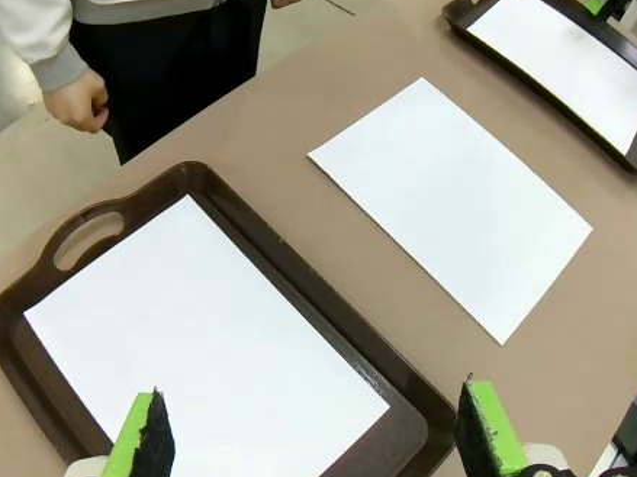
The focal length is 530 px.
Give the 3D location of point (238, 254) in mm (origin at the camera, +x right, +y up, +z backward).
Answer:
(-79, -16, -517)

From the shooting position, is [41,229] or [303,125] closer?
[41,229]

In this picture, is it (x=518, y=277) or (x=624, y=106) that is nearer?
(x=518, y=277)

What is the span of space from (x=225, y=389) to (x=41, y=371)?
17.8 centimetres

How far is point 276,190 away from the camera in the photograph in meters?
0.563

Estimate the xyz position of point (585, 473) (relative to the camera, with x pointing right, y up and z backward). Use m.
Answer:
(0.281, -0.244, -0.461)

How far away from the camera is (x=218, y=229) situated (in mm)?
526

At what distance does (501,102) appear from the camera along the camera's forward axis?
2.196 ft

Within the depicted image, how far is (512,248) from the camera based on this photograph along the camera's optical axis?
567 mm

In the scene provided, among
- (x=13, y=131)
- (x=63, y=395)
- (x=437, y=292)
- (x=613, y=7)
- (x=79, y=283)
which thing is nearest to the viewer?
(x=63, y=395)

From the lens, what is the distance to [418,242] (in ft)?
1.821

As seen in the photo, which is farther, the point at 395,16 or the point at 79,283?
the point at 395,16

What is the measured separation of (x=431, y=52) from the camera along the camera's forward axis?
0.695m

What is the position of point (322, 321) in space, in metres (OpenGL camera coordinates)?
(0.004, -0.079, -0.498)

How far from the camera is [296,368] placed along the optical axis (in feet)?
1.557

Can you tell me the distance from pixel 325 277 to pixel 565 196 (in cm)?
33.0

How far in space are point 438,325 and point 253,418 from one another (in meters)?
0.205

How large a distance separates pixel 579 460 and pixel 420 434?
185 millimetres

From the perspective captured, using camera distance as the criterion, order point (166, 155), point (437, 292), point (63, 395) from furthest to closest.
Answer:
1. point (166, 155)
2. point (437, 292)
3. point (63, 395)

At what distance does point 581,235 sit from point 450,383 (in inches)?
10.25

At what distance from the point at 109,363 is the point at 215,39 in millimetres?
499

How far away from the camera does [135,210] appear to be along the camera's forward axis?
0.515 metres

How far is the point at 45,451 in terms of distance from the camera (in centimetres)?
41.5
